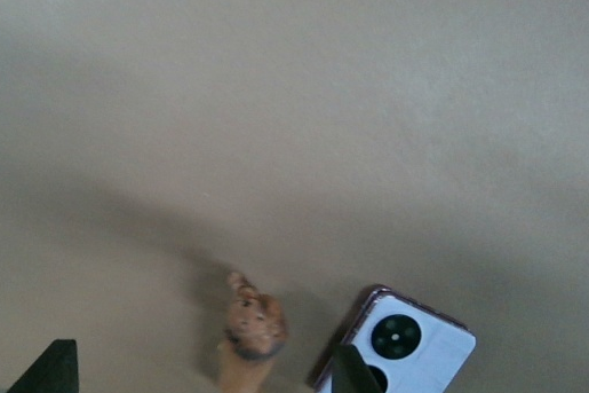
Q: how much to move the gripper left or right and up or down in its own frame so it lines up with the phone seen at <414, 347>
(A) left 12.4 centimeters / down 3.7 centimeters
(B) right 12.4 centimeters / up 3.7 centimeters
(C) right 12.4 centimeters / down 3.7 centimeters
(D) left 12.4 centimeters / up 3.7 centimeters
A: (C) right 12.4 centimeters / down 3.7 centimeters
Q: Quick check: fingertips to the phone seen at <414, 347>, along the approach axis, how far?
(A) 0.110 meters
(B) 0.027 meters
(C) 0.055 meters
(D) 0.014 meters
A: (A) 0.110 meters
